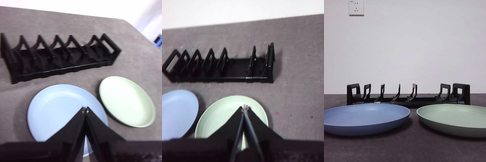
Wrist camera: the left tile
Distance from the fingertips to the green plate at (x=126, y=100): 41.9 centimetres.
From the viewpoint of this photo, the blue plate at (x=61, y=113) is 39.8 centimetres away.
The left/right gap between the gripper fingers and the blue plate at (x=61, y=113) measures 6.2 centimetres to the left.
